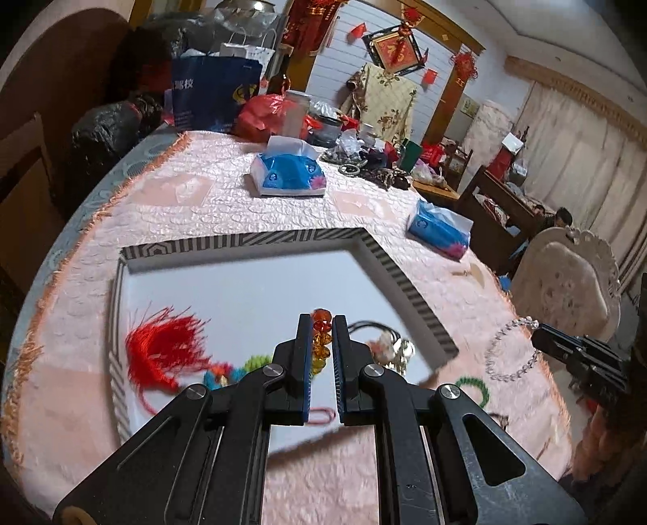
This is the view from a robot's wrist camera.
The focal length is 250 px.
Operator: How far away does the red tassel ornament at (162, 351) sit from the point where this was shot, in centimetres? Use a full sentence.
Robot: The camera's distance to the red tassel ornament at (162, 351) comes out to 18 cm.
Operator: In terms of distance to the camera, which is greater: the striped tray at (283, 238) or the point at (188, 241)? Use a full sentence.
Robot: Between the striped tray at (283, 238) and the point at (188, 241), the greater distance from the camera belongs to the striped tray at (283, 238).
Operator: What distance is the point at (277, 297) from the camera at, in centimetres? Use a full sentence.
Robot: The point at (277, 297) lies at roughly 27 cm from the camera.
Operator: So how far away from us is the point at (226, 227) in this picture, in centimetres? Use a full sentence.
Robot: Seen from the camera, the point at (226, 227) lies at a depth of 34 cm.
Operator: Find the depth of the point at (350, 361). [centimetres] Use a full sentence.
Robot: From where the picture was taken, the point at (350, 361) is about 8 cm away.
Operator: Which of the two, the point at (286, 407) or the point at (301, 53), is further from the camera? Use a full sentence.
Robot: For the point at (286, 407) versus the point at (301, 53), the deeper object is the point at (301, 53).
